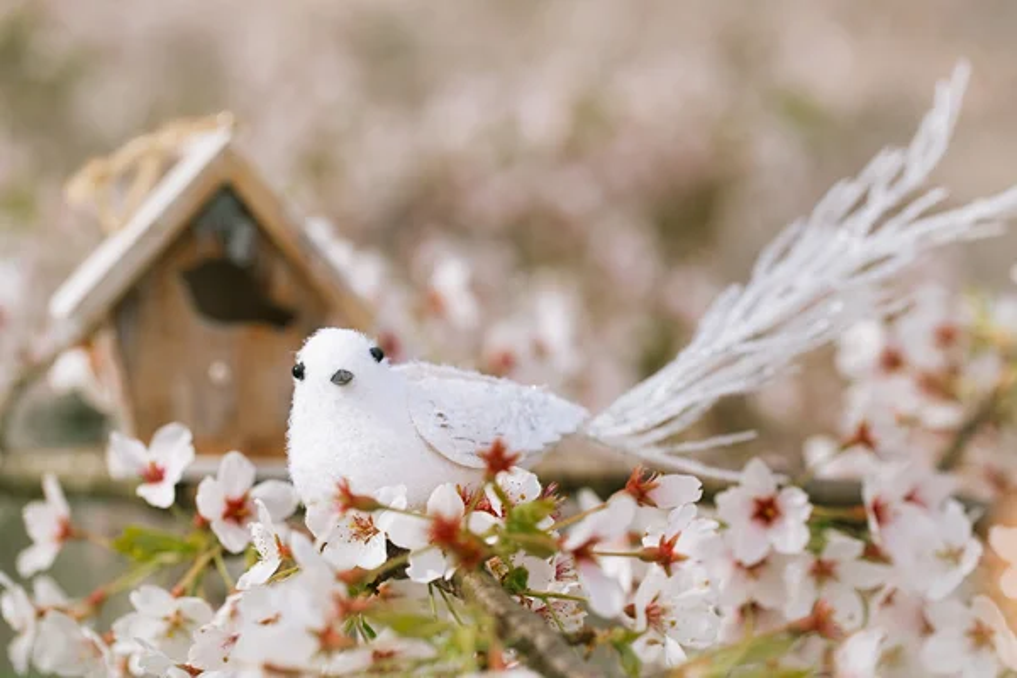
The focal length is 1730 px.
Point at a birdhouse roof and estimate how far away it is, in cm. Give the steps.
Pixel: (172, 221)
Edges: (53, 295), (300, 221)
Apparent size = sqrt((300 - 53)^2 + (295 - 221)^2) = 258 px
Actual size: about 10.3 cm
Distance = focal length * actual size / apparent size = 1730 * 10.3 / 258 = 69.1 cm
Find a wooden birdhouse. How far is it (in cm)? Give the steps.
Pixel: (205, 302)
Edges: (199, 451), (222, 129)
Apparent size = sqrt((222 - 199)^2 + (451 - 129)^2) = 323 px
Actual size: about 13.3 cm
Distance = focal length * actual size / apparent size = 1730 * 13.3 / 323 = 71.2 cm
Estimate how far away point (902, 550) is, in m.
0.57
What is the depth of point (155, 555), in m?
0.57
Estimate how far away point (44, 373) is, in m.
0.75
